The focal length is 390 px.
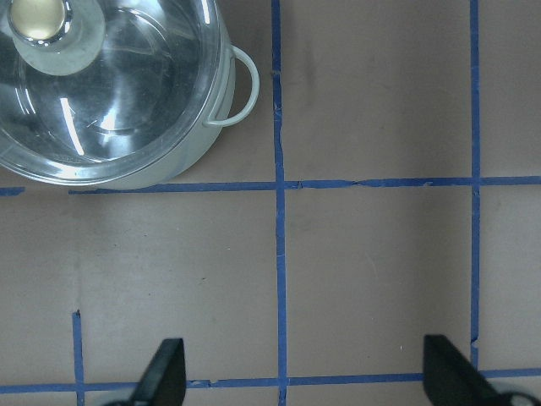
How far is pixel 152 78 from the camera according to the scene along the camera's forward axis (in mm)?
352

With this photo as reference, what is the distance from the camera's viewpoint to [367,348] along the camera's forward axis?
1.581ft

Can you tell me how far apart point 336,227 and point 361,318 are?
0.116 m

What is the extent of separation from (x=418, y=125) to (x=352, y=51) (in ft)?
0.384

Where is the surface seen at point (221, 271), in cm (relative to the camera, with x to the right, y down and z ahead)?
(-6.1, 8.1, 47.0)

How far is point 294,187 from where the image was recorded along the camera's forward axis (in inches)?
18.42

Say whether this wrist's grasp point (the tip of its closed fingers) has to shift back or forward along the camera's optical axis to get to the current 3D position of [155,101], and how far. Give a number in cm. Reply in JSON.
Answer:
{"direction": "forward", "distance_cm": 19.1}

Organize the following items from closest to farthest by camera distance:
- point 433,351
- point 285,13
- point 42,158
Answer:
point 433,351 → point 42,158 → point 285,13

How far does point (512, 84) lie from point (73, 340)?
1.991ft

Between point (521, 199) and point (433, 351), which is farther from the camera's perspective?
point (521, 199)

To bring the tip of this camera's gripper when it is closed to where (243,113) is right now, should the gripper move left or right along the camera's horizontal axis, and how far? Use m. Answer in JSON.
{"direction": "left", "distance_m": 0.037}

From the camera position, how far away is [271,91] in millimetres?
460

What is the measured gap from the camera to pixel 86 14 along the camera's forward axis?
0.904 ft

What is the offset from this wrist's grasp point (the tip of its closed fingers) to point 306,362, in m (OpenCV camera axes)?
(0.030, 0.136, 0.320)

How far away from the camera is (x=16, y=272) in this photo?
0.460 metres

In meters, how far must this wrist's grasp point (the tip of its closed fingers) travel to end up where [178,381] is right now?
0.050

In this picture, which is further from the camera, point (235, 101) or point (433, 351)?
point (235, 101)

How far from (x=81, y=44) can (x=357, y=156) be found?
309mm

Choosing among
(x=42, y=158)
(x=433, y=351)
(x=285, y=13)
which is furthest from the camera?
(x=285, y=13)

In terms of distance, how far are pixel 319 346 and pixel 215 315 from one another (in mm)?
132

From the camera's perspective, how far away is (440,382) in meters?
0.130

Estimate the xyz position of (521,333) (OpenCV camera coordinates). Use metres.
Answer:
(0.310, 0.161, 0.486)

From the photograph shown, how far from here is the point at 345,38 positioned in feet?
1.505

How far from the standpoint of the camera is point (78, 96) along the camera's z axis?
34.1cm

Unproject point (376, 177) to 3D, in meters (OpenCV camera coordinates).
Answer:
(0.126, -0.032, 0.470)

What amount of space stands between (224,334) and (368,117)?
0.312 metres
